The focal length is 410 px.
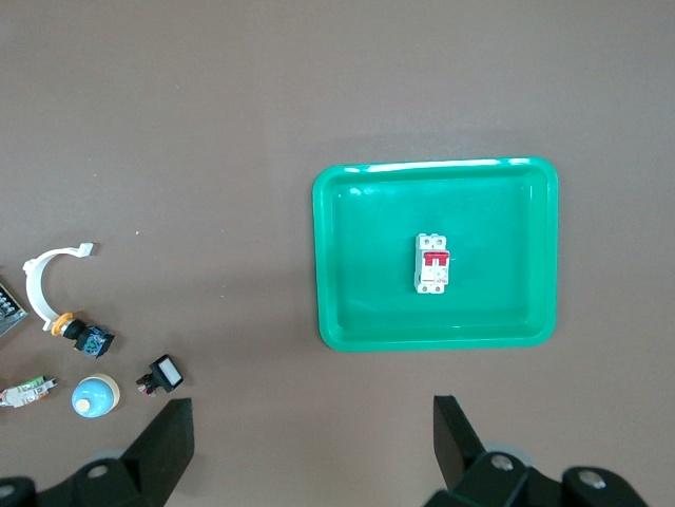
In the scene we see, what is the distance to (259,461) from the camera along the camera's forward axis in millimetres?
645

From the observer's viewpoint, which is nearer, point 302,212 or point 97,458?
point 302,212

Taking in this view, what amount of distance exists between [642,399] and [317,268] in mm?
518

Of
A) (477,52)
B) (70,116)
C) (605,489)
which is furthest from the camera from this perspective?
(70,116)

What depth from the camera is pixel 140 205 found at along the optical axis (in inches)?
23.77

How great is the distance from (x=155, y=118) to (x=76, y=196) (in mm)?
171

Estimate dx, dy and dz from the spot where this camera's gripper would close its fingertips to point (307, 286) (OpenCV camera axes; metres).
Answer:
(-0.037, -0.013, 0.441)

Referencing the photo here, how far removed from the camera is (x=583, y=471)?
0.098m

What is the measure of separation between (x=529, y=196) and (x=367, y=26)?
325 mm

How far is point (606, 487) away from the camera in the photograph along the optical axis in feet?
0.300

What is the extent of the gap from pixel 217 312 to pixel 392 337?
0.265m

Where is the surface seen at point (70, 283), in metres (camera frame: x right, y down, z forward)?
(-0.417, 0.044, 0.626)

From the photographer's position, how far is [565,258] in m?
0.579

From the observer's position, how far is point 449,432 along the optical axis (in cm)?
12.4

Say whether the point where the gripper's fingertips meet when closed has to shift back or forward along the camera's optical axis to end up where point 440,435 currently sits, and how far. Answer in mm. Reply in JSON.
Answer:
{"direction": "back", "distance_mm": 25}

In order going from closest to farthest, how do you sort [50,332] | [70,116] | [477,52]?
[477,52]
[70,116]
[50,332]

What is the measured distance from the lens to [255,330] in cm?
61.8

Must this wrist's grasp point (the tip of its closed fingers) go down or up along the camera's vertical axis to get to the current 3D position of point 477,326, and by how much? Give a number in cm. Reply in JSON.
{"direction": "down", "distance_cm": 4.5}

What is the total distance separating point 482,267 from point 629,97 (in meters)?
0.299

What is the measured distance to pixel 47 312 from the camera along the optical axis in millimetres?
628

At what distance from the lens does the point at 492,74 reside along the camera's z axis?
1.815 feet

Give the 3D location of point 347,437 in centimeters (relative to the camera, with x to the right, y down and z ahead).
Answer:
(1.2, 28.4, 63.2)

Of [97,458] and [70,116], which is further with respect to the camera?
[97,458]

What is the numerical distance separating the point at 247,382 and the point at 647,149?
0.664 metres

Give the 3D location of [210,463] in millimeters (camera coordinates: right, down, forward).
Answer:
(-208, 334, 651)

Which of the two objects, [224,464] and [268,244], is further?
[224,464]

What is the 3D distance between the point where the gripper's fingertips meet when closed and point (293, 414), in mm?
508
